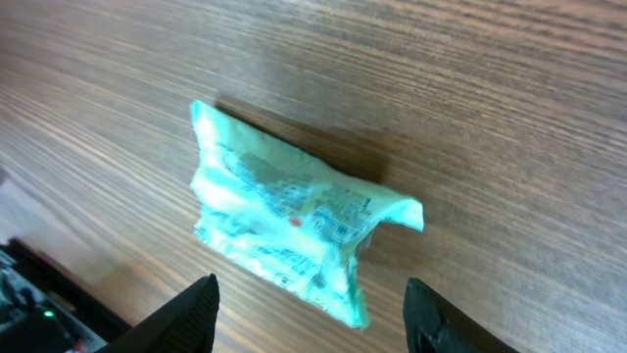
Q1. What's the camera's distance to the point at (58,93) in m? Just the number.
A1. 0.243

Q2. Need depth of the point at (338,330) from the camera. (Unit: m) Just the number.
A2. 0.199

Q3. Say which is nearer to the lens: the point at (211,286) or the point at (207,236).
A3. point at (211,286)

